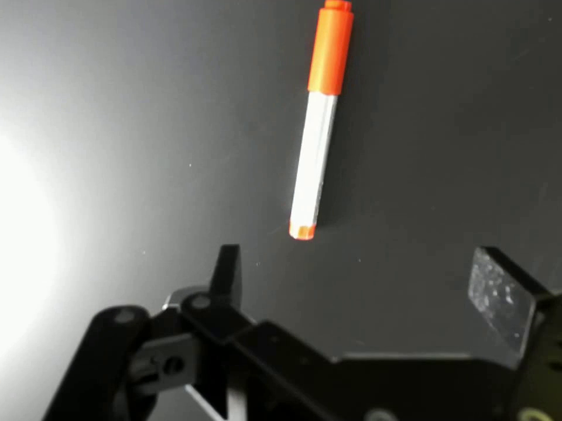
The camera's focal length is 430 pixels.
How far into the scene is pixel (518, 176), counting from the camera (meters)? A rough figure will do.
Pixel (518, 176) sits about 0.27 m away.
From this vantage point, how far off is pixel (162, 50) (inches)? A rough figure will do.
Close to 10 in.
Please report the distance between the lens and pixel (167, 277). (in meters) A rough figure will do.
Somewhere near 0.30 m.
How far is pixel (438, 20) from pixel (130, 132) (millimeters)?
Close to 193 mm.
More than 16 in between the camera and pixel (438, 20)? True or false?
False
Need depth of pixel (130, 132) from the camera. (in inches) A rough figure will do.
Roughly 10 in.
